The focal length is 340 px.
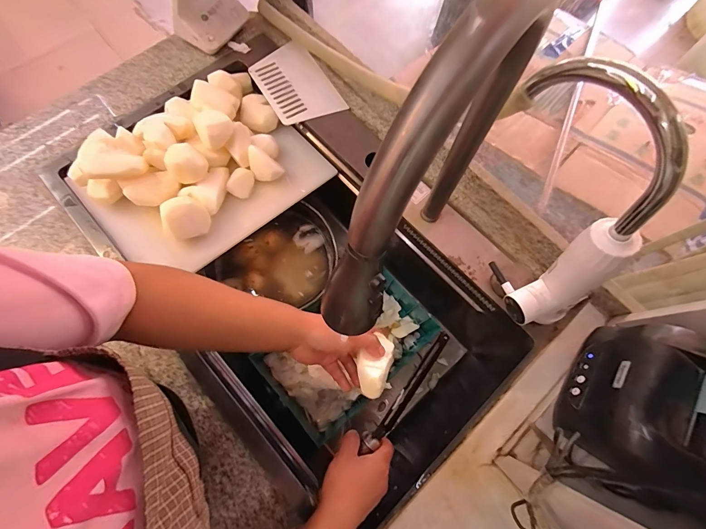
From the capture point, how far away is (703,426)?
0.33 meters

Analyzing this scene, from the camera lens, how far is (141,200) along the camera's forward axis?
54.5 cm

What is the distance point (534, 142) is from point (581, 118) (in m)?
0.17

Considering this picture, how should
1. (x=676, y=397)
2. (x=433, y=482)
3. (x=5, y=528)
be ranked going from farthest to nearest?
(x=433, y=482)
(x=676, y=397)
(x=5, y=528)

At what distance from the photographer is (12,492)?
0.19m

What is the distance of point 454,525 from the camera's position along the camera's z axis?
0.42 metres

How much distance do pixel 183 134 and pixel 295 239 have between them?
0.27m

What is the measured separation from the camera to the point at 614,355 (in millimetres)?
393

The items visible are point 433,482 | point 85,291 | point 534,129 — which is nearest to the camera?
point 85,291

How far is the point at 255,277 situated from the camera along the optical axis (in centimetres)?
65.7

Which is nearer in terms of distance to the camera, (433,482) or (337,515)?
(337,515)

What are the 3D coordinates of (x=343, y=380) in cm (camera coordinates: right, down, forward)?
(-1.3, 16.2, 47.1)

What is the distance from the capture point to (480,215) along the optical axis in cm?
58.1

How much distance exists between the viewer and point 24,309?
24.1 cm

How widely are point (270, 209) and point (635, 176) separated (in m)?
0.85

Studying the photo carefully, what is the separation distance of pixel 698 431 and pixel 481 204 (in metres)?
0.38

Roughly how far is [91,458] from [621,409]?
46.4cm

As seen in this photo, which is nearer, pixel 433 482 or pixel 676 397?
pixel 676 397

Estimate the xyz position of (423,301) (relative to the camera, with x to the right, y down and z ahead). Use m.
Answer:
(0.166, 0.087, 0.790)

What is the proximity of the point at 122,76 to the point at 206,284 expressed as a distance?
1.752ft

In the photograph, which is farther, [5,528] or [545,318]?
[545,318]

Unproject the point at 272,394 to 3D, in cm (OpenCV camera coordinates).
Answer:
(-15.8, 25.7, 66.4)

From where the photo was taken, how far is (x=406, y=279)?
0.82m
